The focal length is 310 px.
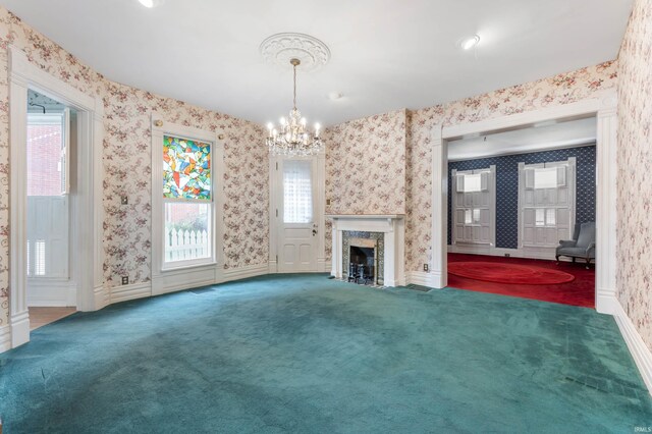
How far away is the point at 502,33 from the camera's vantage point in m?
2.76

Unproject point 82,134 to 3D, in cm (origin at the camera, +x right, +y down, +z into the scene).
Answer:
(-279, -94, 348)

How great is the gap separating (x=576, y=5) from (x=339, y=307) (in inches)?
138

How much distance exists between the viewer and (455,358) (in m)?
2.31

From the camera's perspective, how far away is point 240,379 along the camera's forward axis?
2.01 meters

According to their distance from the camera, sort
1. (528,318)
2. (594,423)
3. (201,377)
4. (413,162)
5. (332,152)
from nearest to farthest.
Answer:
1. (594,423)
2. (201,377)
3. (528,318)
4. (413,162)
5. (332,152)

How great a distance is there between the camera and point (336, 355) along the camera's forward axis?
237 cm

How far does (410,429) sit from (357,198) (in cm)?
411

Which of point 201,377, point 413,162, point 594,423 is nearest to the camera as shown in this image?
point 594,423

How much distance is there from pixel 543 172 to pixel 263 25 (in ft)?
25.7

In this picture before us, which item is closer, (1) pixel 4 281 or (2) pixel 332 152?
(1) pixel 4 281

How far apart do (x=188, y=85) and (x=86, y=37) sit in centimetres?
114

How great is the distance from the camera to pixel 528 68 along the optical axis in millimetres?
3422

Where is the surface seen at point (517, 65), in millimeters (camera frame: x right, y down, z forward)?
(2096, -1660, 3350)

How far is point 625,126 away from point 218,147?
16.2 ft

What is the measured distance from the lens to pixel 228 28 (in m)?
2.71

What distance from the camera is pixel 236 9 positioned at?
2479 mm

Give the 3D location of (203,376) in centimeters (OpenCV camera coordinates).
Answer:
(-83, 107, 205)

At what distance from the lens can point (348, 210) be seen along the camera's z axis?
5.52 meters

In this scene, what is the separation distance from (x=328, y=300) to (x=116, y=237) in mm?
2800

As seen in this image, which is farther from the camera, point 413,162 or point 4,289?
point 413,162

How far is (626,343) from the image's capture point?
251 centimetres

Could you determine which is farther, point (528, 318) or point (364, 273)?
point (364, 273)
